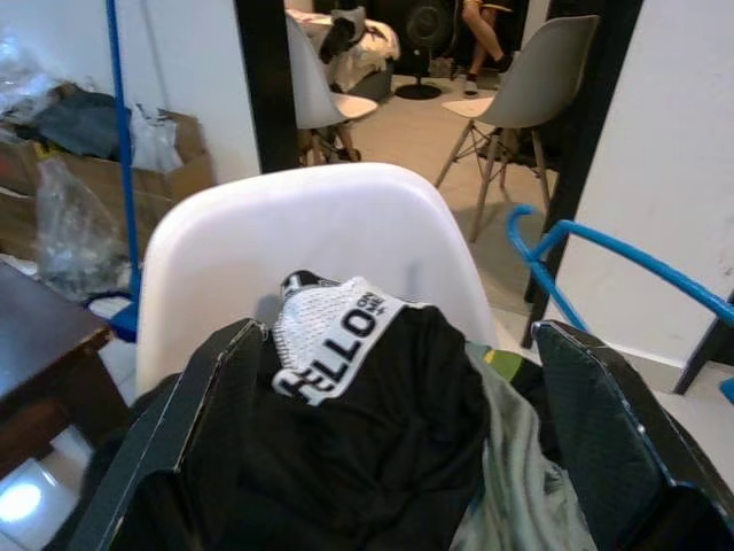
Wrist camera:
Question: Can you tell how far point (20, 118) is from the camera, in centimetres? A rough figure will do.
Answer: I'd estimate 137 cm.

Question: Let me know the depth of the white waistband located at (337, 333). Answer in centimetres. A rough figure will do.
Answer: 28 cm, roughly.

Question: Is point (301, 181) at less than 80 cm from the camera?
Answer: Yes.

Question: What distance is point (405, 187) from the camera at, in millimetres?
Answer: Looks like 393 mm.

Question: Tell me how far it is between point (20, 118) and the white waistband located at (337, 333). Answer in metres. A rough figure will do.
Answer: Roughly 1.56 m in a straight line.

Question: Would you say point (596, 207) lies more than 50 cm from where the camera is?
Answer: Yes.

